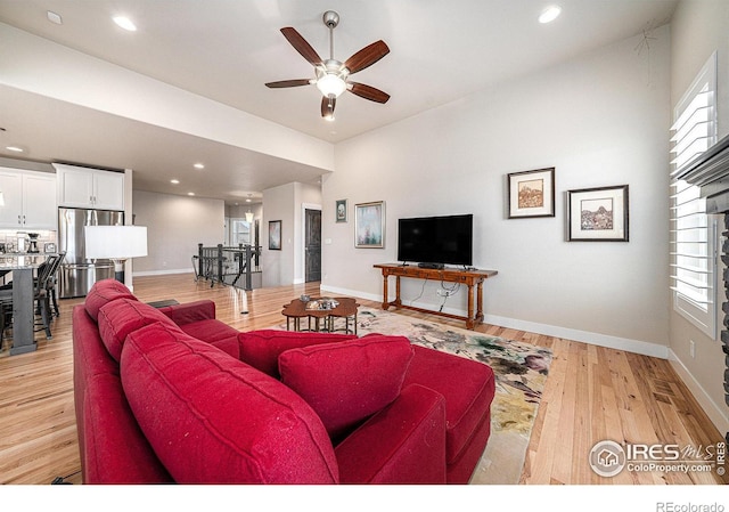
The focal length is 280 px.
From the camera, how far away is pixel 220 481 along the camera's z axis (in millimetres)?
447

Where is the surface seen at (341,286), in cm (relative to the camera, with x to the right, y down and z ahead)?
(-48, 63, 573)

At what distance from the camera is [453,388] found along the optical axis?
1.22 metres

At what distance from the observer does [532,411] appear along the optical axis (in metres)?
1.81

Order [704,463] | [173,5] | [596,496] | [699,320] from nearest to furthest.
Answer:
1. [596,496]
2. [704,463]
3. [699,320]
4. [173,5]

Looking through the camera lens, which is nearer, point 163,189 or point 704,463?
point 704,463

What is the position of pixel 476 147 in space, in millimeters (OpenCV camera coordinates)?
(1519, -1465, 3795)

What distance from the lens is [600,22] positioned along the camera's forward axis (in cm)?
255

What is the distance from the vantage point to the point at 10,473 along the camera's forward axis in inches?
51.7

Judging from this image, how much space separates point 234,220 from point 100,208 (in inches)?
262

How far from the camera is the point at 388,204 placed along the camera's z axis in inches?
190

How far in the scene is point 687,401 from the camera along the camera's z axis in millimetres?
1905

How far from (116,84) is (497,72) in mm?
4422

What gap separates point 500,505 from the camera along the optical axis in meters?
0.56

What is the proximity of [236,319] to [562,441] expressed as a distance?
3683 mm

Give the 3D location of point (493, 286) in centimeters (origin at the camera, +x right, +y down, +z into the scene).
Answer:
(171, 41, 370)

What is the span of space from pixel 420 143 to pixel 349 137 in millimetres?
1627

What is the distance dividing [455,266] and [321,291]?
303cm

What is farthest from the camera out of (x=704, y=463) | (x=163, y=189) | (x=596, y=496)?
(x=163, y=189)

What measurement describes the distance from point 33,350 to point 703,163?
501cm

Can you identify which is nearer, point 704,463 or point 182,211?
point 704,463

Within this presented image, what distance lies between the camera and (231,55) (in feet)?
9.93

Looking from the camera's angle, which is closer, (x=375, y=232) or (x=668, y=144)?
(x=668, y=144)
